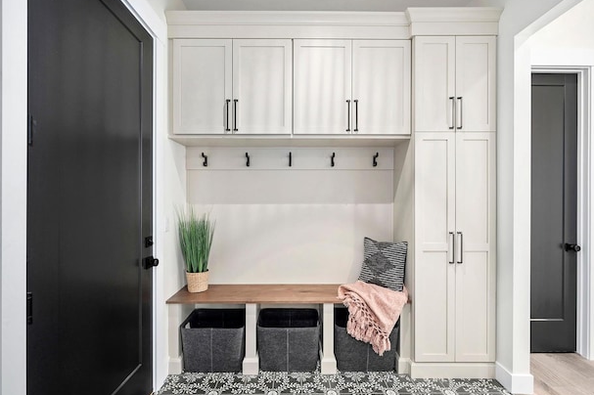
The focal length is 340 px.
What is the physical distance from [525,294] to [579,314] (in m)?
0.94

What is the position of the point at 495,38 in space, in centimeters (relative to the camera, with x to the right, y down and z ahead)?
(137, -110, 241)

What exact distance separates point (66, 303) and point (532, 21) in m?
2.84

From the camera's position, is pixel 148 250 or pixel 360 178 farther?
pixel 360 178

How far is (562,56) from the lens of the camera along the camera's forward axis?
2.68 meters

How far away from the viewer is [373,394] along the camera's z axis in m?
2.17

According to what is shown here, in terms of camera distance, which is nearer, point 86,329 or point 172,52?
point 86,329

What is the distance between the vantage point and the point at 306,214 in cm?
290

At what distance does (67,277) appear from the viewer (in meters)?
1.37

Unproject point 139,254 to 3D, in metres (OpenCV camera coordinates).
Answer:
(-0.92, 0.33, 2.00)

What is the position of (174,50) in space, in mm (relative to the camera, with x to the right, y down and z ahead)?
(-857, -1030, 2415)

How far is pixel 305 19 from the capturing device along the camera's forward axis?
2.42 m

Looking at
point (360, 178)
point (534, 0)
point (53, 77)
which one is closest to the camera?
point (53, 77)

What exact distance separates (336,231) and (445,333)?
1090 millimetres

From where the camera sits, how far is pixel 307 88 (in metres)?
2.44

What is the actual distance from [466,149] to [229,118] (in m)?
1.65

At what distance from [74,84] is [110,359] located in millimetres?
1306

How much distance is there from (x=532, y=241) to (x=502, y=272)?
65cm

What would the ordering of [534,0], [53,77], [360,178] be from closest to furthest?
[53,77] → [534,0] → [360,178]

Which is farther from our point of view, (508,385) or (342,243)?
(342,243)

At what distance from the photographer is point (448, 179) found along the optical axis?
7.83 ft

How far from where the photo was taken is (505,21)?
2325 mm

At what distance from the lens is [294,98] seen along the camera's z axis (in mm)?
2438
